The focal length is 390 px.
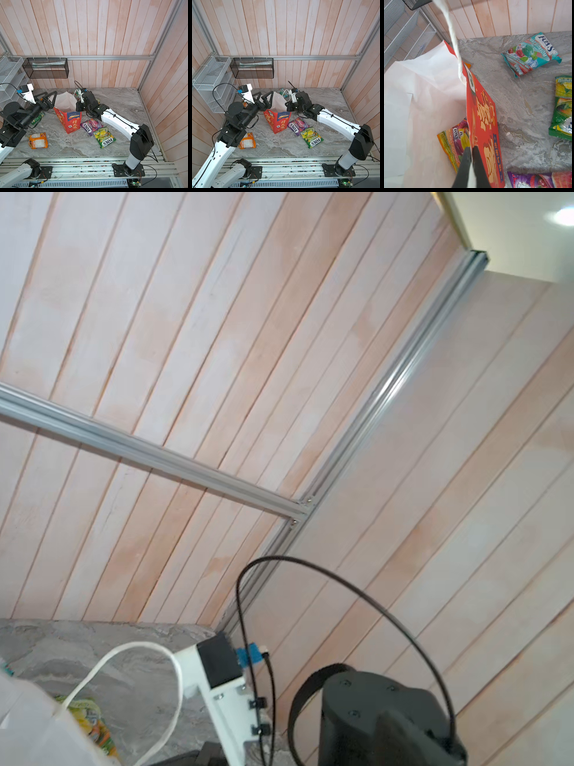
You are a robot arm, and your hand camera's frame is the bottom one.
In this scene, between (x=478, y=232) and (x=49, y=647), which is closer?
(x=49, y=647)

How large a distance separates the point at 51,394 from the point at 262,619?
72.0cm

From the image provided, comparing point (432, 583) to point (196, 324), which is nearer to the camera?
point (196, 324)

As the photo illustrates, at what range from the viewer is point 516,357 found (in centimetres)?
86.2

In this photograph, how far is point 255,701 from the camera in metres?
0.28

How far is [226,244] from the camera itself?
0.59 meters

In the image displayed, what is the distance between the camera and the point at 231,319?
0.65m

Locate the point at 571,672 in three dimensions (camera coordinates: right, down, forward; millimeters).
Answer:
(409, 276, 702)

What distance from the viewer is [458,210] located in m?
0.83

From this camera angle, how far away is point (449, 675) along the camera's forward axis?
2.542 ft

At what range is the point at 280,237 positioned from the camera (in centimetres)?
64.6

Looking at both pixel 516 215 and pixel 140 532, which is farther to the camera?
pixel 516 215

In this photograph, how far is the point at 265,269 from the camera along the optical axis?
0.65 m

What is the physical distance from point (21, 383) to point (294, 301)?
1.527ft

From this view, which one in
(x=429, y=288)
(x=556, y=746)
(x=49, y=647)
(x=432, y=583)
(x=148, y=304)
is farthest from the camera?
(x=429, y=288)

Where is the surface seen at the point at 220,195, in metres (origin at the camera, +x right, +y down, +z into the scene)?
(-0.097, -0.359, 0.554)

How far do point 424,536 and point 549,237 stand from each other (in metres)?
0.48

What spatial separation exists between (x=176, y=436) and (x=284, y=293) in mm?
285

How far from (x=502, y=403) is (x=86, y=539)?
2.591ft

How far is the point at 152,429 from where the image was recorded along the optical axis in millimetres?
631

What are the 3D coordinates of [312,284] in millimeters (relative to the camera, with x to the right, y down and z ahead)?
(32, -306, 726)

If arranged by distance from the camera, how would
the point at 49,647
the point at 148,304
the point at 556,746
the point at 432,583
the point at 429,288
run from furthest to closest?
1. the point at 429,288
2. the point at 432,583
3. the point at 556,746
4. the point at 49,647
5. the point at 148,304

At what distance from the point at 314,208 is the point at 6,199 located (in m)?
0.45
